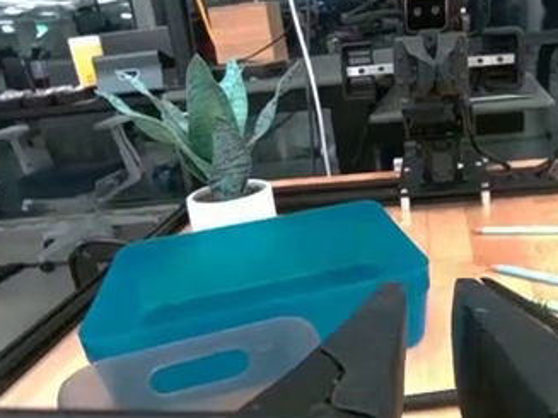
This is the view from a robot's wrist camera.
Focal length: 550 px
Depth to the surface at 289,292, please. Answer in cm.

~54.9 cm

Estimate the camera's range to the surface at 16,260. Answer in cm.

~328.6 cm

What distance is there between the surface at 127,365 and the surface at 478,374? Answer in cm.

~28.7 cm

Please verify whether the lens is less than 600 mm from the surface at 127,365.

Yes

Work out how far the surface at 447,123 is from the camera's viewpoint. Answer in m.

~0.685 m

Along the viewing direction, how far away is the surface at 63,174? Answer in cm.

~350.2 cm

